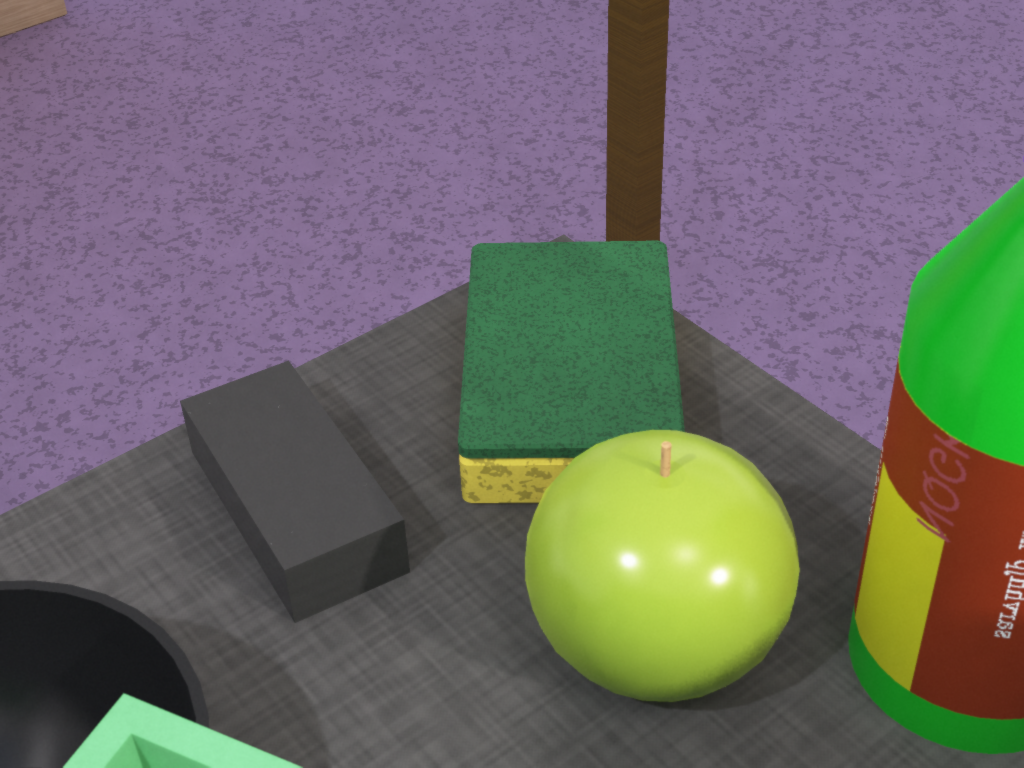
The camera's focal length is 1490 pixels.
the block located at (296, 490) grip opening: 0.04 m.
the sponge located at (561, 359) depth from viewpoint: 0.48 m.
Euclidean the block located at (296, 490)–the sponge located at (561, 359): 0.10 m.
